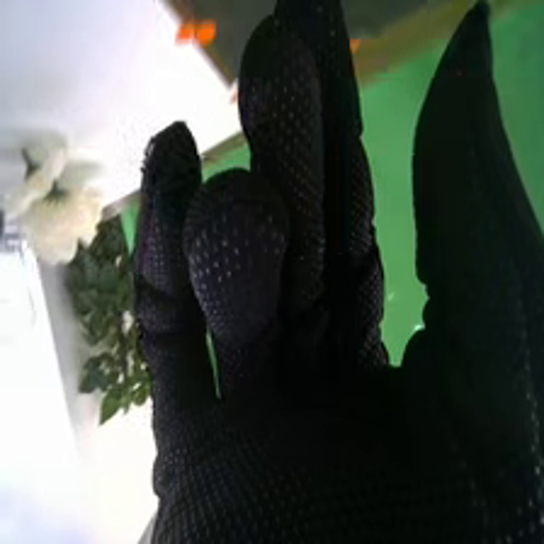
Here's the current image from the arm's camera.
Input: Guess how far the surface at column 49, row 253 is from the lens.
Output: From where the picture was taken, the surface at column 49, row 253 is about 25.3 centimetres away.
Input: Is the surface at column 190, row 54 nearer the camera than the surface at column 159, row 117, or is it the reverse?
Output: Depth-wise, of the surface at column 190, row 54 and the surface at column 159, row 117, the nearer is the surface at column 190, row 54.
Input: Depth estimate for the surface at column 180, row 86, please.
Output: Seen from the camera, the surface at column 180, row 86 lies at a depth of 22.3 centimetres.
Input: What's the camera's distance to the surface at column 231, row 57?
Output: Along the camera's viewing axis, the surface at column 231, row 57 is 21.9 centimetres out.
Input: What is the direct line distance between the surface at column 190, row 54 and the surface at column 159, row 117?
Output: The real-world distance between the surface at column 190, row 54 and the surface at column 159, row 117 is approximately 6.4 centimetres.
